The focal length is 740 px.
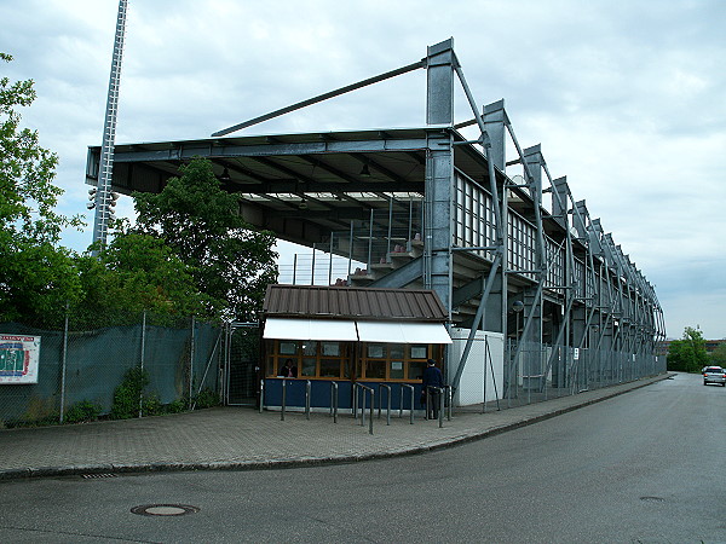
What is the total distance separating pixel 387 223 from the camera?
2814 centimetres

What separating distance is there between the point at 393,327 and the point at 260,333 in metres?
4.02

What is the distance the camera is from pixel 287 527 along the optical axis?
7379 millimetres

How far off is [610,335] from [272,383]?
60.7 meters

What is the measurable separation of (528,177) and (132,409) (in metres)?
20.7

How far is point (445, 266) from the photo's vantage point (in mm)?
24234

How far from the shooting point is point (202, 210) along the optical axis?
85.3 feet

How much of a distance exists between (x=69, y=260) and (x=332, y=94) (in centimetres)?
1568

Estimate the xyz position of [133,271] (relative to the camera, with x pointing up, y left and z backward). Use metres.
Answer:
(0.02, 6.57, -21.11)

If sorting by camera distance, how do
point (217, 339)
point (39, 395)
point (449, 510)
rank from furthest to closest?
point (217, 339)
point (39, 395)
point (449, 510)

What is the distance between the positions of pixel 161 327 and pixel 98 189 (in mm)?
7029

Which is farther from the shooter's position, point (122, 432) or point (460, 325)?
point (460, 325)

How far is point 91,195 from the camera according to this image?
25.8m

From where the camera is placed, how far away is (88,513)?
26.0 ft

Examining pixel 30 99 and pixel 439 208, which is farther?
pixel 439 208

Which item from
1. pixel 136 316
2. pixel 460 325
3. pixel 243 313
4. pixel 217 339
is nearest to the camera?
pixel 136 316

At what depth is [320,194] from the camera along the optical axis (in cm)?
3362

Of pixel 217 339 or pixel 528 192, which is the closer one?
pixel 217 339

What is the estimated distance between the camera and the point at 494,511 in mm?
8328

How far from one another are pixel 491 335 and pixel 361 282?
5701mm

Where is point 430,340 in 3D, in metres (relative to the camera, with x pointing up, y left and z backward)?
(-1.85, -1.81, -19.89)

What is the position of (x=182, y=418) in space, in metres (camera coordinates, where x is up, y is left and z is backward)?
(-3.53, 4.34, -17.67)

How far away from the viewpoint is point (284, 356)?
20703mm
